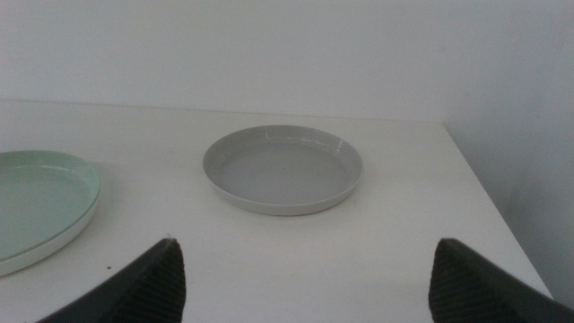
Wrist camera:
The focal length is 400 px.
Operator: I need to know whether the grey bowl seen at (283, 170) is less than 700 mm from the hand's fingertips.
Robot: Yes.
